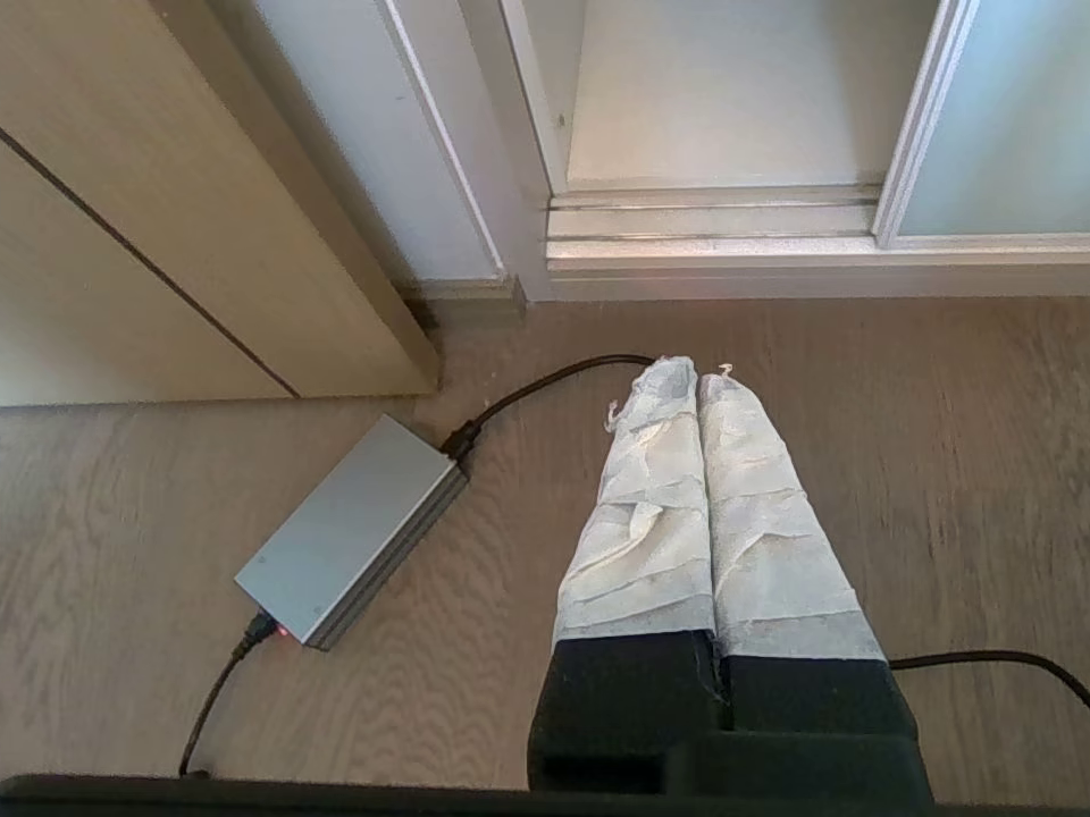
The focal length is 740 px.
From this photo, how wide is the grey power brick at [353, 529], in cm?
10.8 cm
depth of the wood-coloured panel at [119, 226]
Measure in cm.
52.9 cm
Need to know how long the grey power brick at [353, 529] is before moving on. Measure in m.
0.207 m
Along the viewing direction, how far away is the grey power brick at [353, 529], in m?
0.690 m
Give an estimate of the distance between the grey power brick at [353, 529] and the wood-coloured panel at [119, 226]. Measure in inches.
12.2 in
